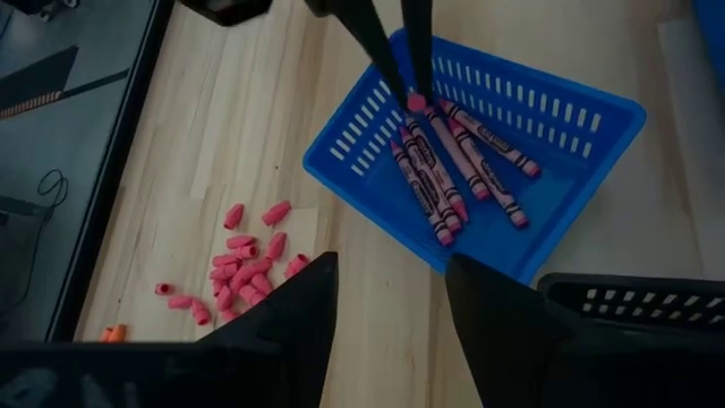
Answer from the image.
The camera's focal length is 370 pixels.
1. Is less or more of the blue tray near [572, 125] found on the photo's left half than on its right half?
Less
2. From the camera's perspective, if the gripper moves sideways to knock the crayon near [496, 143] aside, is the gripper side closest to the crayon its left or right?
Right
3. Which side of the crayon is its near side to the gripper, left or right, as the camera sees it?
Left
